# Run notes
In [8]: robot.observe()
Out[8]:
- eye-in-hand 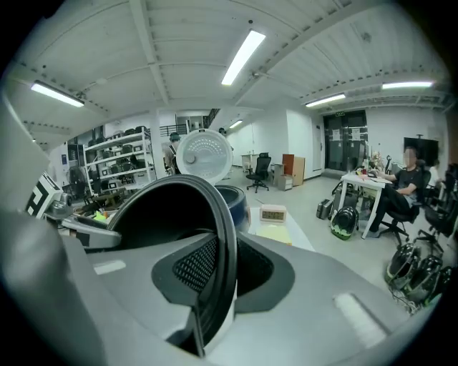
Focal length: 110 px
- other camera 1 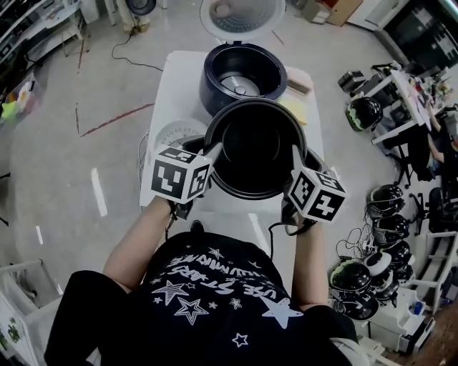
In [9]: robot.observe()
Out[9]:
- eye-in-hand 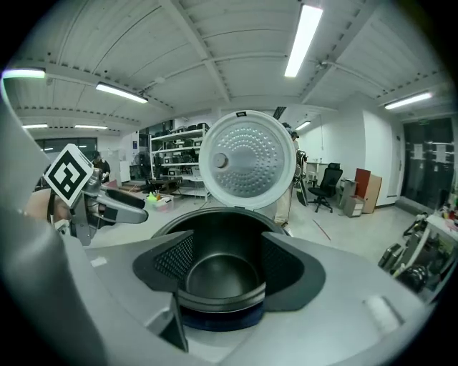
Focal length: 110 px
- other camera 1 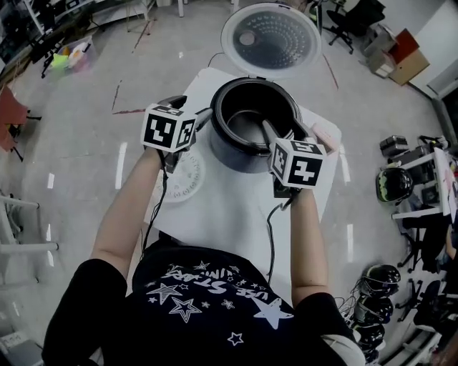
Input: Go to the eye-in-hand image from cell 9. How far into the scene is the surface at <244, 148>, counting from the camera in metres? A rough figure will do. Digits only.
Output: 0.3
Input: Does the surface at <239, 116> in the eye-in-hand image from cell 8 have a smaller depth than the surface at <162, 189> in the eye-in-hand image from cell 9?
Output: no
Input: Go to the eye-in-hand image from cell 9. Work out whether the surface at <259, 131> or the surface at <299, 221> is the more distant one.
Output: surface at <299, 221>
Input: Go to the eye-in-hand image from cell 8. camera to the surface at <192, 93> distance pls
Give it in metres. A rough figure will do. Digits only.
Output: 2.4
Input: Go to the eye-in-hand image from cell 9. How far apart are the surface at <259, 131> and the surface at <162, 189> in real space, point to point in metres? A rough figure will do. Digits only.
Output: 3.0
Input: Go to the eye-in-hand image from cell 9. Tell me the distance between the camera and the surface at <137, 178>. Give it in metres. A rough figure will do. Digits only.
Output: 5.1
